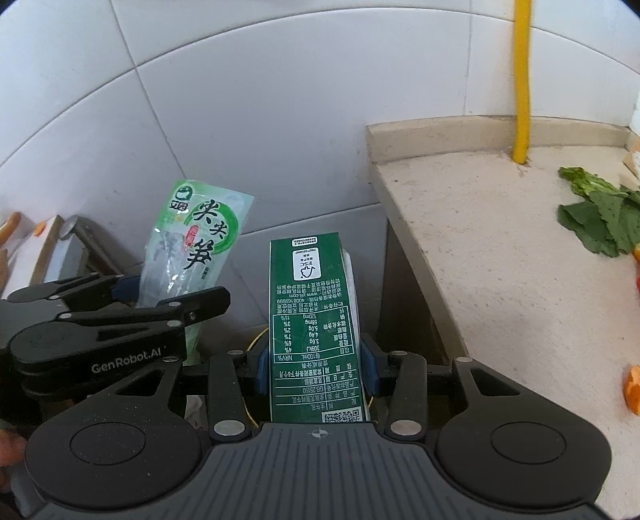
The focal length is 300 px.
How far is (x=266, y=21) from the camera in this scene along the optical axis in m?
0.18

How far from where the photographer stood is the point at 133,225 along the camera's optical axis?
321 mm

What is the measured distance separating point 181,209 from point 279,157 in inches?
5.62

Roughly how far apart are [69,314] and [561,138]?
547mm

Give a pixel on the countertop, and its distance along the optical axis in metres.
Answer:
(500, 256), 0.214 metres

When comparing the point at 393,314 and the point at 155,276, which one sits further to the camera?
the point at 393,314

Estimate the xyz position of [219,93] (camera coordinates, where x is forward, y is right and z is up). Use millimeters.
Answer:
(227, -91, 162)

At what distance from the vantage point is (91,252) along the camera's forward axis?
0.30 meters

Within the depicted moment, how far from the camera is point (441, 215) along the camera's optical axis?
0.812 feet

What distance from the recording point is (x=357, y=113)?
0.880 feet

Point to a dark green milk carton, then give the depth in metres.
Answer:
(314, 320), 0.122 metres

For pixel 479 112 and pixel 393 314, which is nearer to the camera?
pixel 479 112

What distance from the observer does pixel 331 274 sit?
5.29 inches

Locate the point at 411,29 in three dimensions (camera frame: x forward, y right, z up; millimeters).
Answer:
(198, 85, 222)

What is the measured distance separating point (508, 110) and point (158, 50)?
37.9 cm

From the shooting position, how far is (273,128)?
0.882 ft

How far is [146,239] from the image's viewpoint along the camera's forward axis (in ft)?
1.13

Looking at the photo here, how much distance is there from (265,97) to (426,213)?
0.18m

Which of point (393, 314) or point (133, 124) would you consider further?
point (393, 314)
